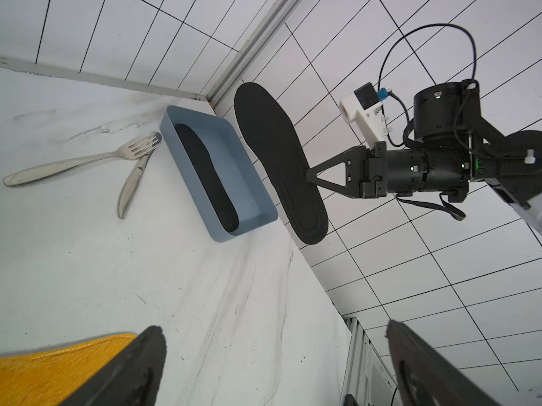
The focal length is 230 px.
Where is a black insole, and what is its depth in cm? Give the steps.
Location: (266, 127)
Edge pixels: (242, 84), (325, 236)
Apparent size = sqrt((325 - 242)^2 + (236 - 84)^2) = 173 px
Actual size: about 22.0 cm
Depth = focal length * actual size / apparent size = 230 * 22.0 / 173 = 29.2 cm
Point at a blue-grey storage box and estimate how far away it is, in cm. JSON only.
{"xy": [242, 182], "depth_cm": 54.8}
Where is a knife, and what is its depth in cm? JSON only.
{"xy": [131, 185], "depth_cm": 34.2}
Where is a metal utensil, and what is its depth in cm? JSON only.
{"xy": [133, 150], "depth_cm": 37.0}
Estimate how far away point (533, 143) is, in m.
0.22
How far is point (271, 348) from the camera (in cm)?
39.7
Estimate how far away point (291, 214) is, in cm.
30.7
